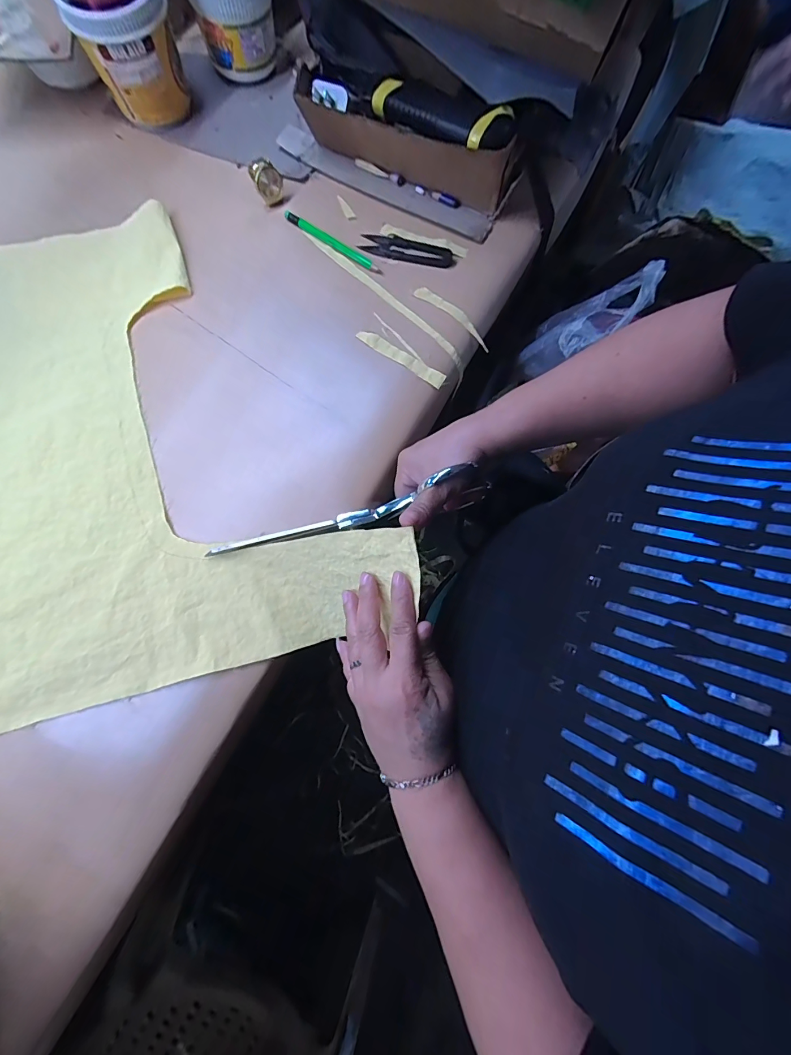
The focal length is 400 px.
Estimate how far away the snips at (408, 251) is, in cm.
40.9
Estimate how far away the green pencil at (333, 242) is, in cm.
41.0
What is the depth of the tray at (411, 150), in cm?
39.9
